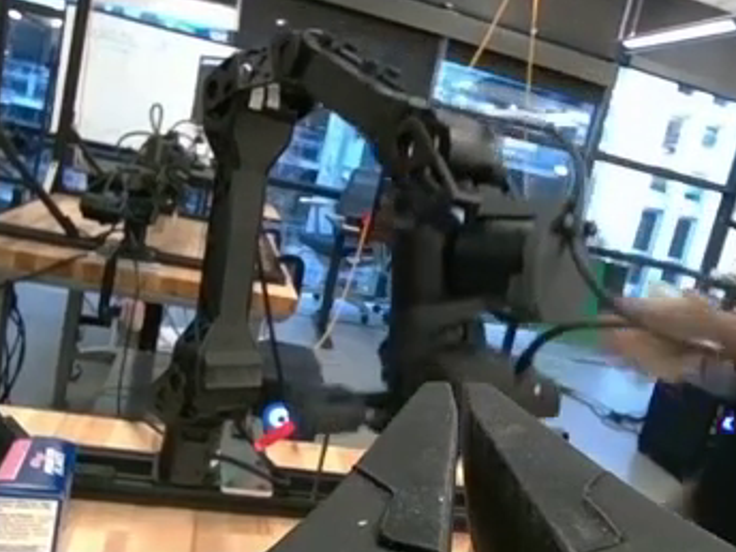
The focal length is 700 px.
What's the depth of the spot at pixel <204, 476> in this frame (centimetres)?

68.6 cm

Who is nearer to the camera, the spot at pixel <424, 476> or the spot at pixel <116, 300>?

the spot at pixel <424, 476>

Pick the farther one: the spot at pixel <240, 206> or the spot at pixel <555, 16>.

the spot at pixel <555, 16>

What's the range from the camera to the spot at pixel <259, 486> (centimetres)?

70.4 cm

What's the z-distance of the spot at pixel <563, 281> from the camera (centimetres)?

41.6 cm

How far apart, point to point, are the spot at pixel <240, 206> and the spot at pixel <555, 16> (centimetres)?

410.1 cm

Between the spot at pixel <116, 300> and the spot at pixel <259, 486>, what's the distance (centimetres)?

105.3 cm

